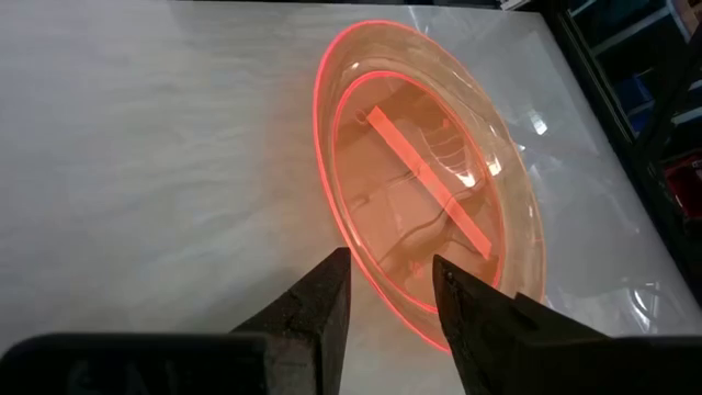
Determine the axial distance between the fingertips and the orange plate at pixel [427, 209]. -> ~0.062m.
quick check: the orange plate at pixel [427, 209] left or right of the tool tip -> Right.
